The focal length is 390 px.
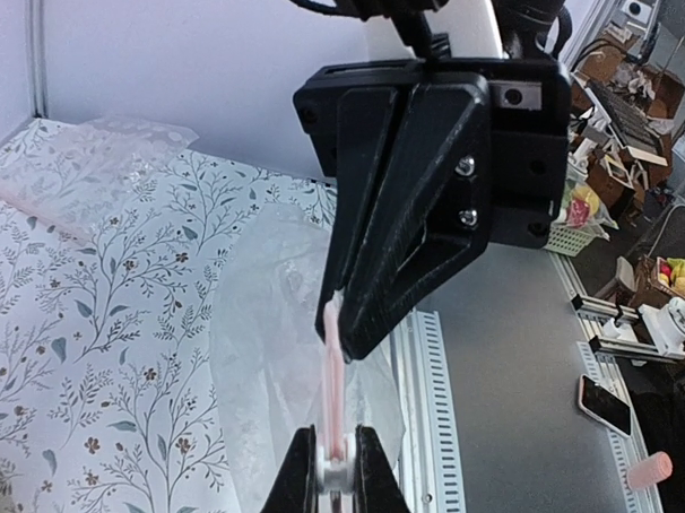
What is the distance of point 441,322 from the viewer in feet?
1.89

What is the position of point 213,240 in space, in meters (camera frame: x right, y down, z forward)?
(-0.189, -0.024, 0.541)

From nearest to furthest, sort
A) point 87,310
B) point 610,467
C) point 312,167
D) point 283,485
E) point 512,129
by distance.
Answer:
point 283,485
point 512,129
point 87,310
point 610,467
point 312,167

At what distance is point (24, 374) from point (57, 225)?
23.6cm

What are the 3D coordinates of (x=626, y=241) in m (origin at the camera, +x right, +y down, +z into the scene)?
(2.667, -0.127, 2.942)

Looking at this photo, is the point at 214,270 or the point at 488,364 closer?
the point at 214,270

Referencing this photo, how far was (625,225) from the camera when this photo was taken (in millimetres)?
3233

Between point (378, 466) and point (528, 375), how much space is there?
1.908 feet

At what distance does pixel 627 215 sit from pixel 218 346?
13.819 feet

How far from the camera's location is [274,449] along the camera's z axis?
0.37 m

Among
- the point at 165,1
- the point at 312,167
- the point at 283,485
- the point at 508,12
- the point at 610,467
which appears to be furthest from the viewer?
the point at 312,167

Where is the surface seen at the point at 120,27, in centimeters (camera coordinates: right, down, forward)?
(-41.4, -42.7, 54.8)

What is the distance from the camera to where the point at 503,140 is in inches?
4.69

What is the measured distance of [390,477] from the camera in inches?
2.74

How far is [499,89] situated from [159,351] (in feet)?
1.38

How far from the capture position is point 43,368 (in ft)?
1.06

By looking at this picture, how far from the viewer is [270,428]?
38.4 cm

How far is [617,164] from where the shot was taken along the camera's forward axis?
3.14 metres

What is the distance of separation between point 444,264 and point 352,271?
41 mm

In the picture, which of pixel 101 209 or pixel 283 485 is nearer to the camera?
pixel 283 485

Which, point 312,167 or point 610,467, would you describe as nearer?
point 610,467

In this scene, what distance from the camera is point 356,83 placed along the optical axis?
122mm

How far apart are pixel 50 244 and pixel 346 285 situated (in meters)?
0.53
